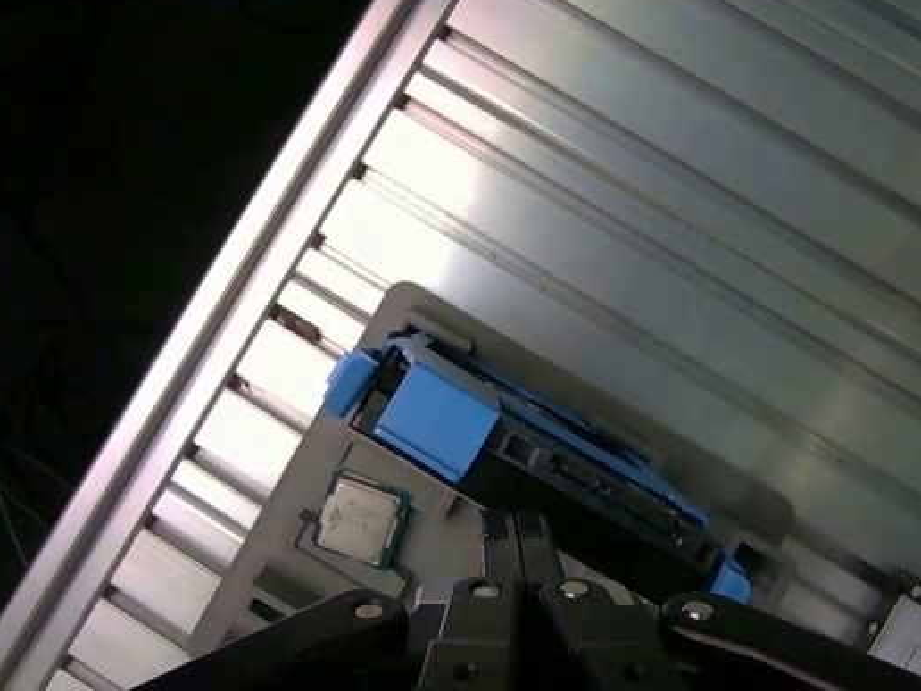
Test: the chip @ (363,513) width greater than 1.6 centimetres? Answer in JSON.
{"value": true}
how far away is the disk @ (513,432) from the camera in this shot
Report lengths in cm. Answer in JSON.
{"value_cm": 18.4}
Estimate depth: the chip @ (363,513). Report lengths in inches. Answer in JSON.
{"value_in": 12.5}
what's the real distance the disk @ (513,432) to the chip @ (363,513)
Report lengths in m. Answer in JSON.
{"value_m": 0.160}
